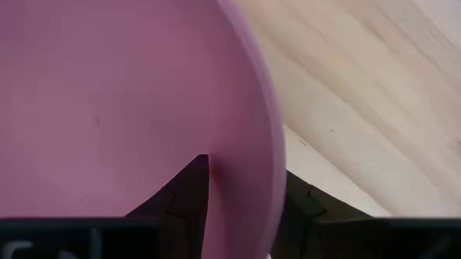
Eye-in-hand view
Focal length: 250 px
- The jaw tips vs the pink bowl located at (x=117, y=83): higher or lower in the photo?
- Lower.
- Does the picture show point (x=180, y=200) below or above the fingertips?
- Below.
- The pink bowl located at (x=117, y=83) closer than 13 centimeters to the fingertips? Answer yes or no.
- Yes.
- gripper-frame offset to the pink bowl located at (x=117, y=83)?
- Left by 5.8 centimeters; up by 2.8 centimeters; forward by 3.1 centimeters.
